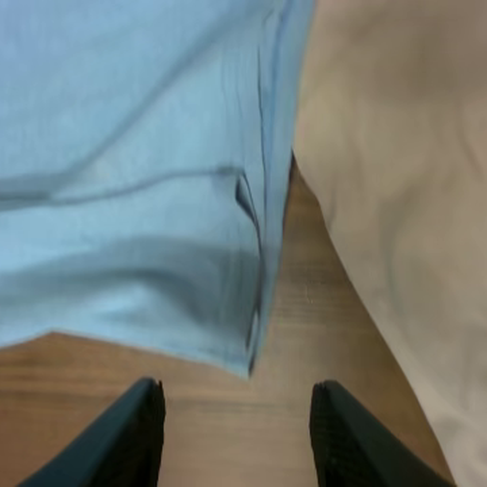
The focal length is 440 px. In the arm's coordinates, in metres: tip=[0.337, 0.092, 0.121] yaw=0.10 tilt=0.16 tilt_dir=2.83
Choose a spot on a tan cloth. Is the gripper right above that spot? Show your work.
Tan cloth: pixel (484, 126)
Going straight down, the gripper lands at: (277, 219)
Gap right in the image ≈ 0.086 m
Gap up in the image ≈ 0.047 m
Image right, in the arm's axes = (cos(yaw), sin(yaw)) = (cos(0.10), sin(0.10)) = (0.995, 0.100)
Image up, in the arm's axes = (-sin(yaw), cos(yaw)) = (-0.100, 0.995)
Move = gap right × image right + gap up × image up = 0.086 × (0.995, 0.100) + 0.047 × (-0.100, 0.995) = (0.081, 0.055) m
Target = tip + move = (0.337, 0.092) + (0.081, 0.055) = (0.418, 0.147) m
Length of the move = √(0.081² + 0.055²) = 0.098 m
Lined up (within 0.02 m)? 0.098 ≥ 0.02, so no
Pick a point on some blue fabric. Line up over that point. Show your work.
Blue fabric: pixel (48, 137)
Going straight down, the gripper lands at: (277, 219)
Gap right in the image ≈ -0.118 m
Gap up in the image ≈ 0.037 m
Image right, in the arm's axes = (cos(yaw), sin(yaw)) = (cos(0.10), sin(0.10)) = (0.995, 0.100)
Image up, in the arm's axes = (-sin(yaw), cos(yaw)) = (-0.100, 0.995)
Move = gap right × image right + gap up × image up = -0.118 × (0.995, 0.100) + 0.037 × (-0.100, 0.995) = (-0.121, 0.025) m
Target = tip + move = (0.337, 0.092) + (-0.121, 0.025) = (0.216, 0.117) m
Length of the move = √((-0.121)² + 0.025²) = 0.124 m
Lined up before the move (within 0.02 m)? 0.124 ≥ 0.02, so no
